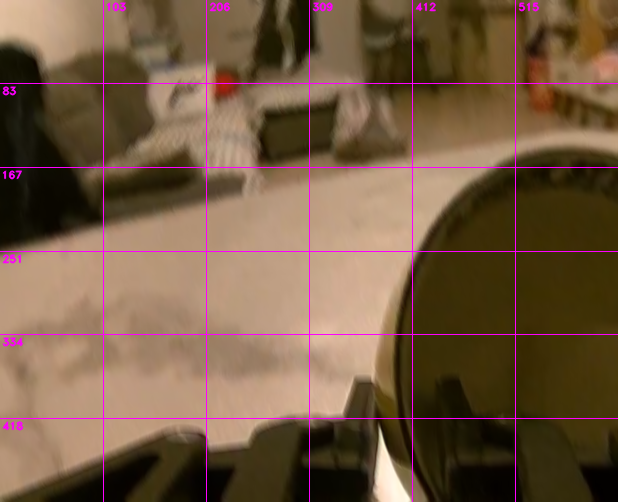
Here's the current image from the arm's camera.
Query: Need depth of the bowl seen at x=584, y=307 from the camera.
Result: It's about 154 mm away.
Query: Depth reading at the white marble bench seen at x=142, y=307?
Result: I'd say 334 mm.
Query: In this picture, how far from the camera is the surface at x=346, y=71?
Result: The depth is 4357 mm.
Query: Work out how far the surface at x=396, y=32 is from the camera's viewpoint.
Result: About 3993 mm.
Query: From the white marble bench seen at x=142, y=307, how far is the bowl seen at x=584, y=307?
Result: Estimated: 250 mm.
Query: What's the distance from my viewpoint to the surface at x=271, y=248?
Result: Roughly 382 mm from the viewpoint.
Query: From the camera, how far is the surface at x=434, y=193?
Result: Roughly 426 mm.
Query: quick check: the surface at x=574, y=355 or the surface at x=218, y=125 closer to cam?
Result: Pretty sure it's the surface at x=574, y=355.
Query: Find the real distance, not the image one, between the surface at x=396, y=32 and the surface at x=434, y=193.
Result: roughly 3904 mm
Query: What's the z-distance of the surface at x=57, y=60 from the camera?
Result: The surface at x=57, y=60 sits about 2379 mm away.
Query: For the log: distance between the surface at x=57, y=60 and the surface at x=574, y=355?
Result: Somewhere around 2674 mm.
